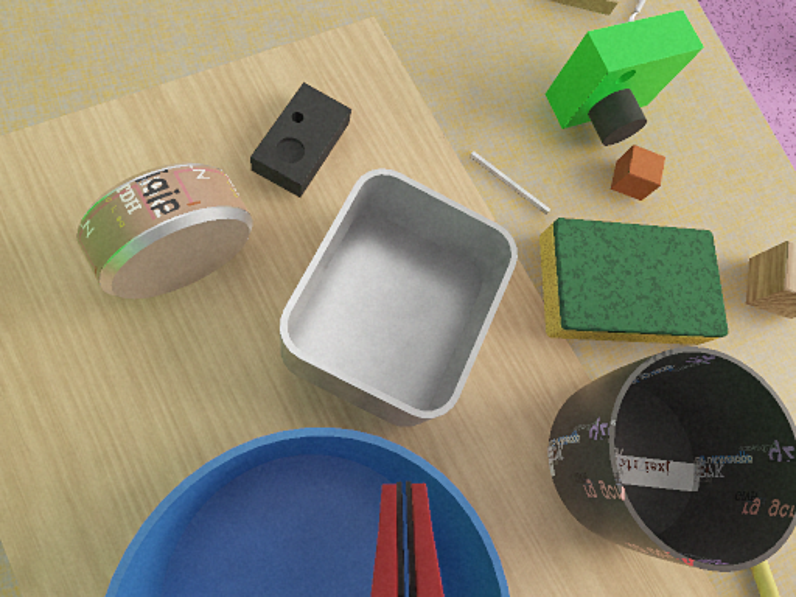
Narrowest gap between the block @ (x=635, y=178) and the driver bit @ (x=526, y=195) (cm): 5
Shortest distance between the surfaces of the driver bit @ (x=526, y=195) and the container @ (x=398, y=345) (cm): 6
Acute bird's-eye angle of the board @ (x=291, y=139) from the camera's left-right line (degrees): 63
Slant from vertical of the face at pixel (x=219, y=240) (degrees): 0
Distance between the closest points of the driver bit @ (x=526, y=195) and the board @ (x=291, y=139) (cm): 9
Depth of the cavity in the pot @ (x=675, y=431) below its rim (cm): 8
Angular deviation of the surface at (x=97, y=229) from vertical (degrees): 46
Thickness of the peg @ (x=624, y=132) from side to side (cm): 3
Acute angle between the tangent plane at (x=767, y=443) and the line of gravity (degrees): 1
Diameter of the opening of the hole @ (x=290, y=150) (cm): 2
